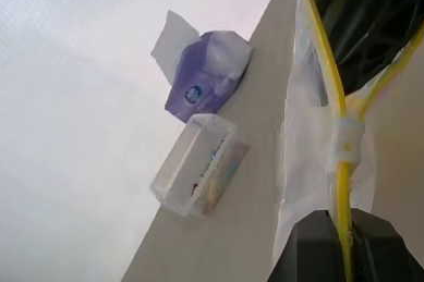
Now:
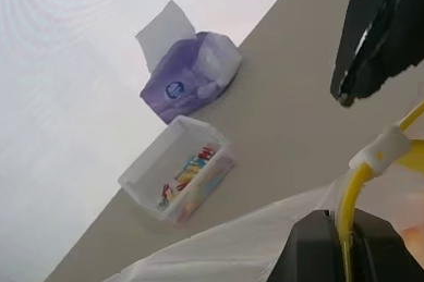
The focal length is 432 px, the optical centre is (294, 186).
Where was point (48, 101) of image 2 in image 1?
[93, 136]
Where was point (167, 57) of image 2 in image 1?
[179, 65]
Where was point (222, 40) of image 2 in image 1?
[228, 36]
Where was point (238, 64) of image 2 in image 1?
[248, 56]
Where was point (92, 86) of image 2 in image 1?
[129, 113]
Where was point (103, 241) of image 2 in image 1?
[151, 250]
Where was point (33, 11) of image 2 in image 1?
[63, 57]
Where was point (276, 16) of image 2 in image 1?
[278, 0]
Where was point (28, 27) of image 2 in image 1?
[62, 73]
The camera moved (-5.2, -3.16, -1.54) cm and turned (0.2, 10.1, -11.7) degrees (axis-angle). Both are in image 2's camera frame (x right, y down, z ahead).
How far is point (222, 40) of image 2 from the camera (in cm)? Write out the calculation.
In image 1: (228, 36)
Lens distortion: small
Without the rotation = (228, 36) rotated by (-0.2, -10.1, 11.7) degrees = (181, 14)
Parallax in x = 181 - 222 = -41 px
Pixels from centre = 181 - 294 = -113 px
Depth = (focal length * move right - pixels from centre * move ahead) / parallax = (432 * (-5.2) - (-113) * (-1.54)) / (-41) = (-2246.4 - 174.02) / (-41) = -2420.42 / (-41) = 59.0 cm
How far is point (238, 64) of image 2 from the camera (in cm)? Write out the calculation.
In image 1: (248, 56)
Lens distortion: small
Without the rotation = (248, 56) rotated by (-0.2, -10.1, 11.7) degrees = (198, 39)
Parallax in x = 198 - 238 = -40 px
Pixels from centre = 198 - 294 = -96 px
Depth = (focal length * move right - pixels from centre * move ahead) / parallax = (432 * (-5.2) - (-96) * (-1.54)) / (-40) = (-2246.4 - 147.84) / (-40) = -2394.24 / (-40) = 59.9 cm
